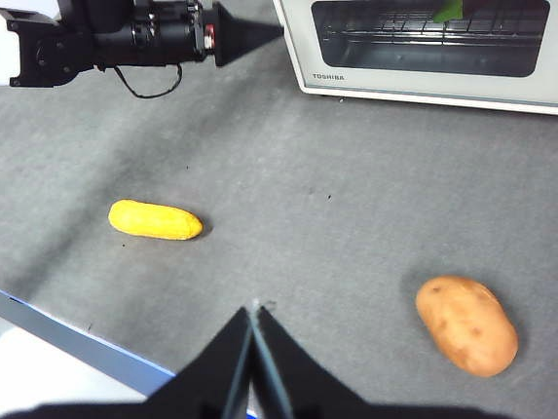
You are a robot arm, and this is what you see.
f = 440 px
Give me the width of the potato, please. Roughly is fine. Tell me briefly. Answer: About 6cm across.
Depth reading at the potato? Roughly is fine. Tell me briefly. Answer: 36cm.
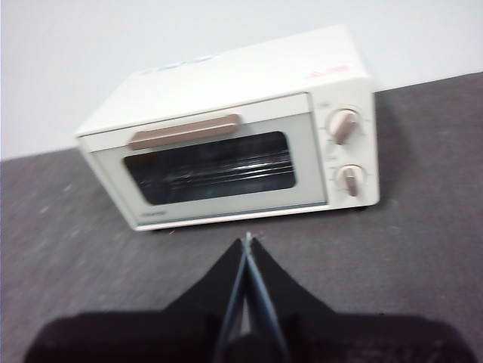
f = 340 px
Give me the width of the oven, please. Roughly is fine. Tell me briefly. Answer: About 25cm across.
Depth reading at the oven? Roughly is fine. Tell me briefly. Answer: 41cm.
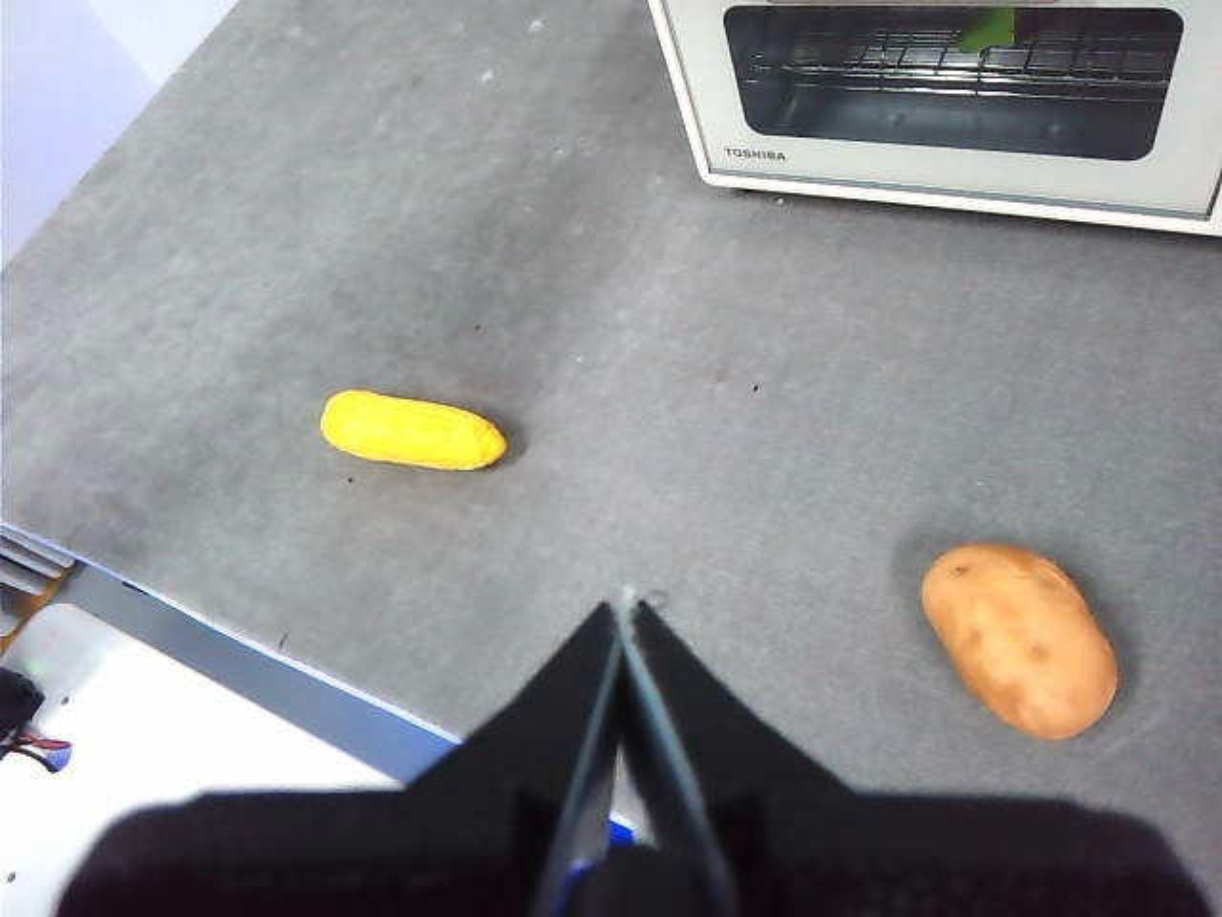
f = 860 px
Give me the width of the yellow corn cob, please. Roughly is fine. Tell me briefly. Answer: About 4cm across.
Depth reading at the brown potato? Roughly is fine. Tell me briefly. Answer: 36cm.
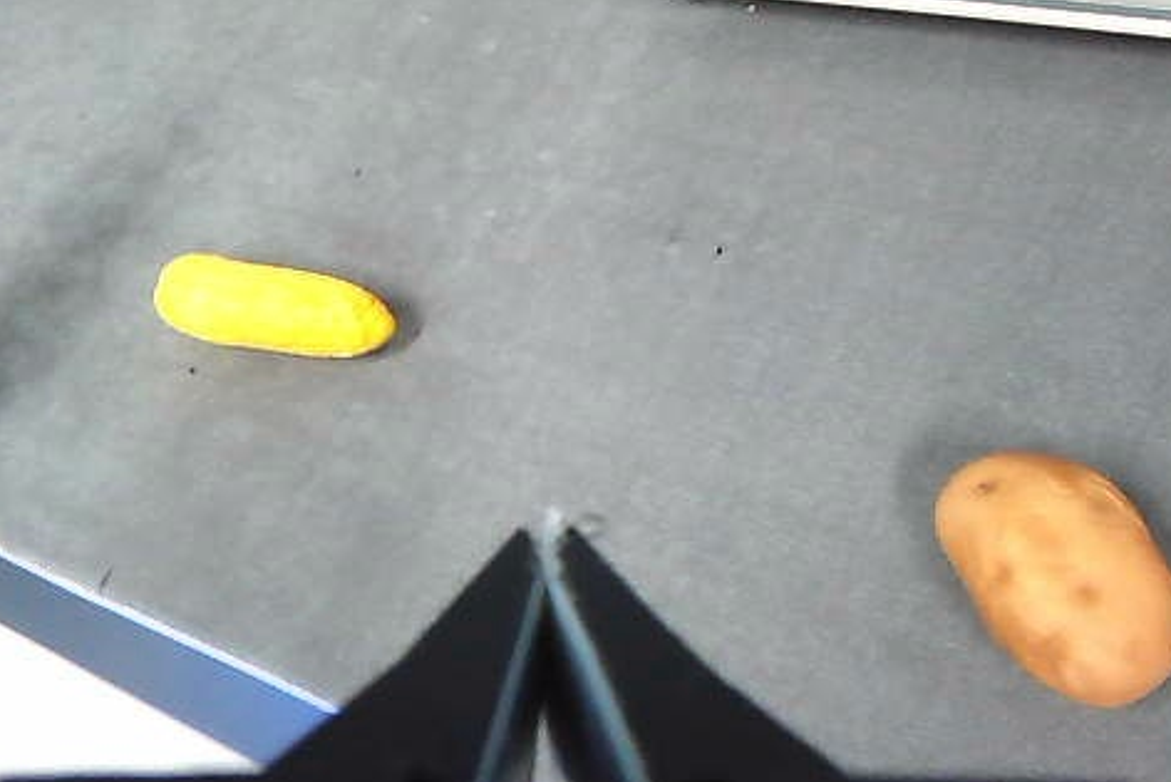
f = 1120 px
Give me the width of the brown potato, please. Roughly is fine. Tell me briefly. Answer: About 6cm across.
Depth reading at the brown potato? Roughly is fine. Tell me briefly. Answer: 36cm.
